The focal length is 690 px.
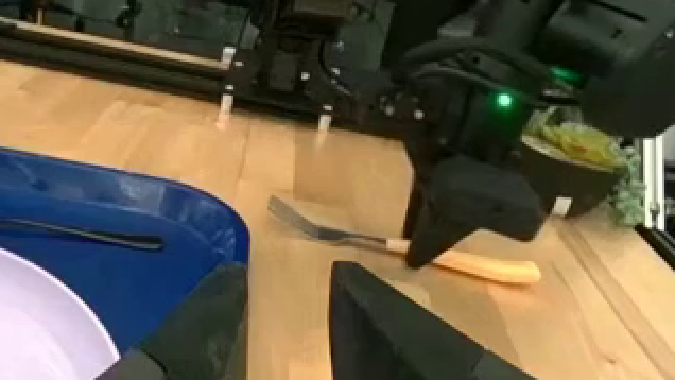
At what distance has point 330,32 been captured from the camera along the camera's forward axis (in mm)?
714

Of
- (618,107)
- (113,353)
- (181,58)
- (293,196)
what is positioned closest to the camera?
(113,353)

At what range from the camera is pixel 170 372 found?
0.069 m

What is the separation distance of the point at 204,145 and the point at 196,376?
0.615 meters

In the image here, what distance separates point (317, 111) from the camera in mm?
799

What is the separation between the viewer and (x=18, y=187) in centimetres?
47.0

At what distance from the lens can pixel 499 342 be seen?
1.590ft

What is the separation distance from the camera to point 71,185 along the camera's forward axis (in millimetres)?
478

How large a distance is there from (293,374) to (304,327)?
0.048 meters

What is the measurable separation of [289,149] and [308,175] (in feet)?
0.201

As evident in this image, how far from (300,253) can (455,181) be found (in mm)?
158

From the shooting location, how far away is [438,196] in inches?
16.11

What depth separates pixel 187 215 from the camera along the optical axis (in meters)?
0.485

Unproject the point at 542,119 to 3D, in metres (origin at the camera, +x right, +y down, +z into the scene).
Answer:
(0.205, -0.073, 0.747)

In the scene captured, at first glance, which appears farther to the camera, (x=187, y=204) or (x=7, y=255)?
(x=187, y=204)

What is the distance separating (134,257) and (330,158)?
324 mm

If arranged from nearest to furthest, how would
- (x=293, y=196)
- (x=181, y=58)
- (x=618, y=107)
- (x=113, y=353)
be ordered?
(x=113, y=353), (x=618, y=107), (x=293, y=196), (x=181, y=58)

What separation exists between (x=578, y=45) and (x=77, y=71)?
22.40 inches

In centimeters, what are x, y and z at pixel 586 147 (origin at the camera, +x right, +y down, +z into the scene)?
(23.8, -4.2, 71.9)

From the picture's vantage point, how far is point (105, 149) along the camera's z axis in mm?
594

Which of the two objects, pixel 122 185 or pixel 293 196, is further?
pixel 293 196

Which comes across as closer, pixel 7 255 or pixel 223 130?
pixel 7 255

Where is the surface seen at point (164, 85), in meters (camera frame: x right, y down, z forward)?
(-0.201, -0.120, 0.772)
